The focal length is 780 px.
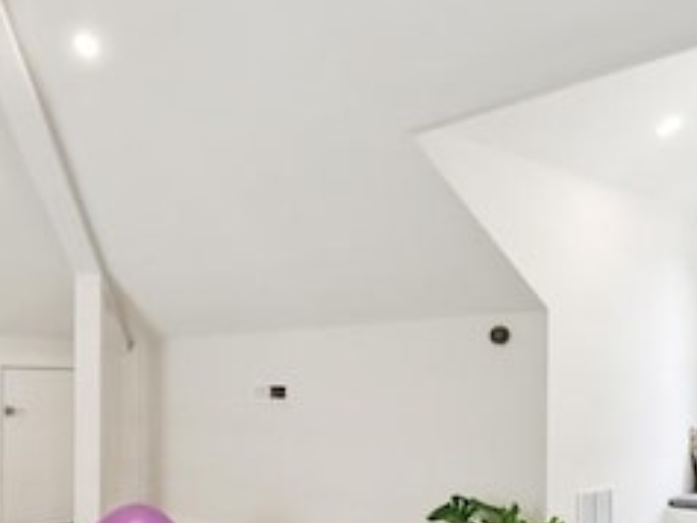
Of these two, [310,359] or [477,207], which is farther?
[310,359]

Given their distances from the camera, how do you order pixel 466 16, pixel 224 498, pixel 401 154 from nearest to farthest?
pixel 466 16 → pixel 401 154 → pixel 224 498

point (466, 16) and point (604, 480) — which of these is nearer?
point (466, 16)

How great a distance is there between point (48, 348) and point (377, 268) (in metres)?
3.20

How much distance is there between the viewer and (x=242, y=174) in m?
4.55

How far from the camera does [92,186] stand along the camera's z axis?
5110mm

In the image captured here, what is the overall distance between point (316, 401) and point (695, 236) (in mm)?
2620

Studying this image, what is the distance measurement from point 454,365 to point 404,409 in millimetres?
425

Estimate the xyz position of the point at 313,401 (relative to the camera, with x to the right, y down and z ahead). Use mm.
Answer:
(-262, 970, 5477)

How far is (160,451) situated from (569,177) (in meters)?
3.72

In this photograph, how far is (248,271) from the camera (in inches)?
208

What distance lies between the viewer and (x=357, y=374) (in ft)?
17.3

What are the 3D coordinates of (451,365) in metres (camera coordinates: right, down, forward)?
(0.54, 0.63, 4.87)

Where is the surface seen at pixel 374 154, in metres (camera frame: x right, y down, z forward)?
(0.08, -0.50, 4.12)

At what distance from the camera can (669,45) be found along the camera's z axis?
3.41 metres

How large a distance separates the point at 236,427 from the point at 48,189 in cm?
228

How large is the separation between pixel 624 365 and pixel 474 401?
0.94 metres

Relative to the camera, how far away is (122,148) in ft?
15.4

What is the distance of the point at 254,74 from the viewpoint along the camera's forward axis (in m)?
3.93

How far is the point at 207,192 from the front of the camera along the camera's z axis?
4.76 meters

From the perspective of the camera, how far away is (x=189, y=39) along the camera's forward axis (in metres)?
3.87

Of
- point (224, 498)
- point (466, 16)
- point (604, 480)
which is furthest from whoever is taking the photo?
point (224, 498)

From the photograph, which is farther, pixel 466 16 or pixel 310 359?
pixel 310 359
